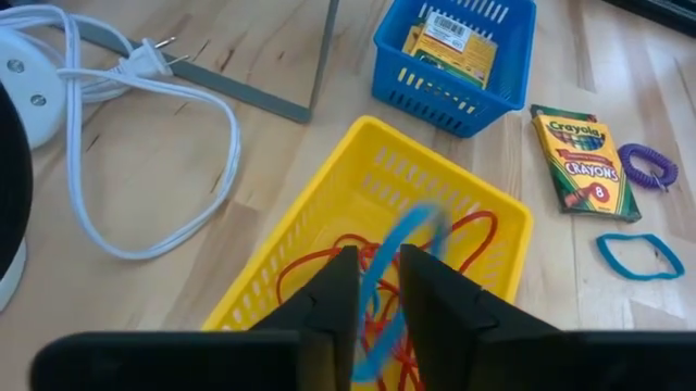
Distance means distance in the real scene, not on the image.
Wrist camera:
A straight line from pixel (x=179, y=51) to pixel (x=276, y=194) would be 14.4 centimeters long.
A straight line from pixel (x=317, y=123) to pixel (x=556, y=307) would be 21.4 centimeters long.
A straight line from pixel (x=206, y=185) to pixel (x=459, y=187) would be 15.6 centimeters long.
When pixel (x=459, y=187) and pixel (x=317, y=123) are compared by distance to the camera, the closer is pixel (x=459, y=187).
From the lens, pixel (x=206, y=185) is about 22.2 centimeters away.
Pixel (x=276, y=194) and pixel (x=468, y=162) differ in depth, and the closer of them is pixel (x=276, y=194).
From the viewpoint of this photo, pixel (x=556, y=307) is 23.9 centimeters away.
